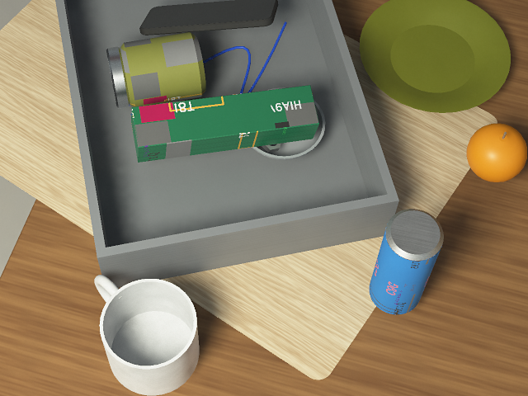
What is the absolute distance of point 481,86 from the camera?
1131 millimetres

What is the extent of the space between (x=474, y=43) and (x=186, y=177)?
15.02 inches

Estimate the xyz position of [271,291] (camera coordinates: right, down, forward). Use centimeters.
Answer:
(0.8, 9.6, 101.2)

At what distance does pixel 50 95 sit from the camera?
1.12 meters

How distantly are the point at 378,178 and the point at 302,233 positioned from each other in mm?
97

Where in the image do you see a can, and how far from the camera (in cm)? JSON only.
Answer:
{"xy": [405, 261], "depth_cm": 89.4}

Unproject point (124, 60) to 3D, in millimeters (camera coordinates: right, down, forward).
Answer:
(-148, -146, 1056)

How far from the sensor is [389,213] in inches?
39.45

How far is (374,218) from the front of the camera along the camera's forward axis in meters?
1.00

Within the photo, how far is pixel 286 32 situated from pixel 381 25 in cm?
11.2

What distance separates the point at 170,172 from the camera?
107.4cm

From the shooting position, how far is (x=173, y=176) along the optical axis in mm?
1072

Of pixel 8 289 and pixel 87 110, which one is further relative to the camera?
pixel 87 110

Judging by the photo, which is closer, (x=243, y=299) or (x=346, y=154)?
(x=243, y=299)

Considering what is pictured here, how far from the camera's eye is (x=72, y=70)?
1048mm

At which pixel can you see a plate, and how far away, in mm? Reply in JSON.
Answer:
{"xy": [435, 54], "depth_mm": 1162}

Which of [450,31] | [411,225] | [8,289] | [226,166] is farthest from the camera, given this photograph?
[450,31]

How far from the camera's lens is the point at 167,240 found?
3.128 feet

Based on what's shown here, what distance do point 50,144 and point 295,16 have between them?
329 millimetres
